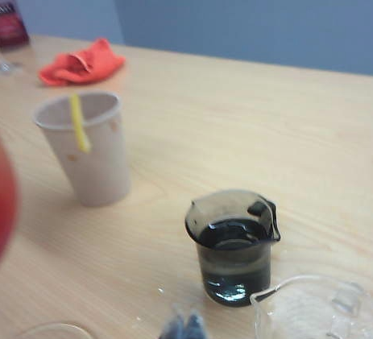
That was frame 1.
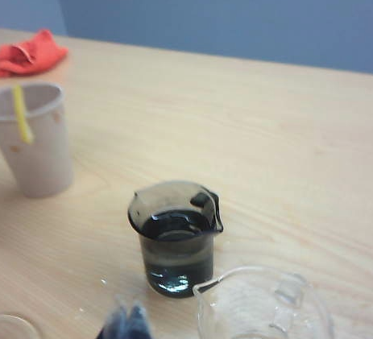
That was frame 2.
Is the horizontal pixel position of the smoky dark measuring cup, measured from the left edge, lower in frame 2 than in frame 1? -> yes
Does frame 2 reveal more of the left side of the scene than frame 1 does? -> no
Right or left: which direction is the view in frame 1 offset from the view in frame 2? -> left
